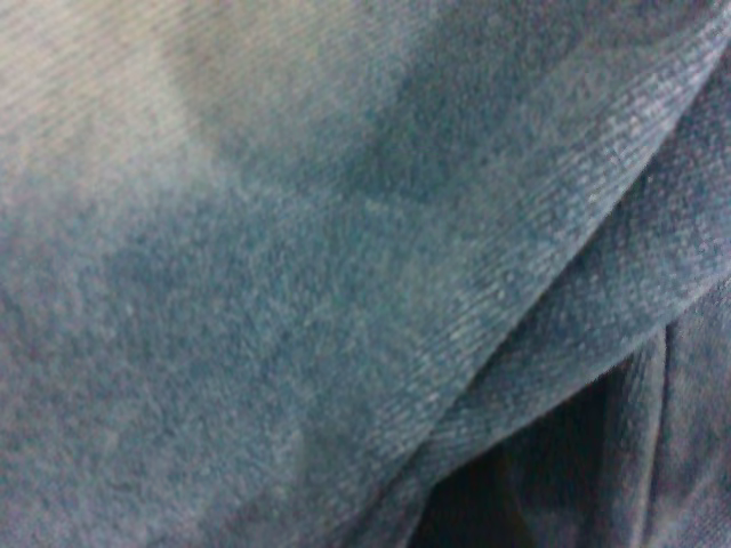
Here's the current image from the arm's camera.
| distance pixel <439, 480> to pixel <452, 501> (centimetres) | 0.5 |
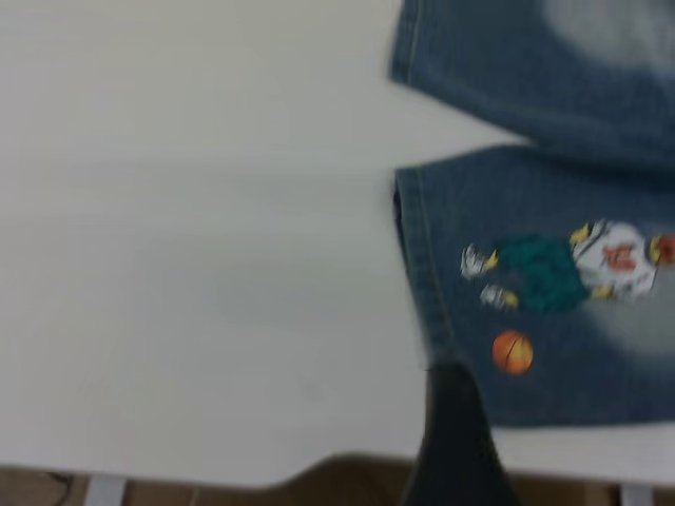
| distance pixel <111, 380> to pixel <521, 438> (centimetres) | 25.0 |
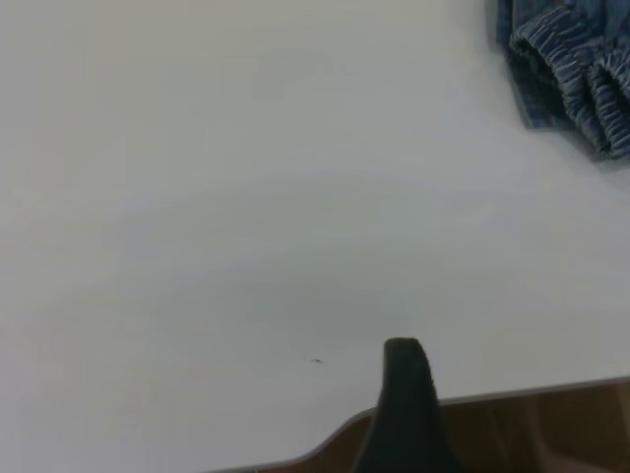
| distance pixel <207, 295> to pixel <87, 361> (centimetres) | 9.1 |
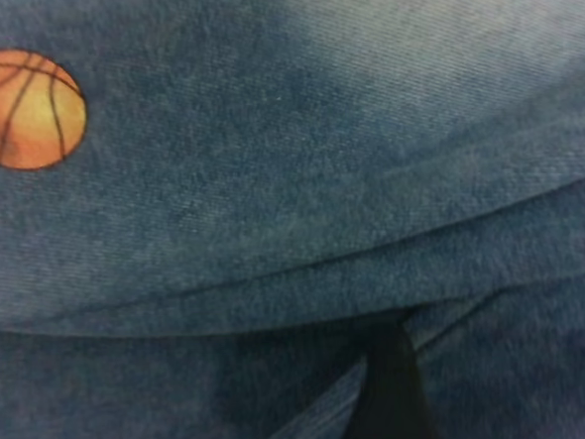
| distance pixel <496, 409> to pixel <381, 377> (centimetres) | 3.3 |
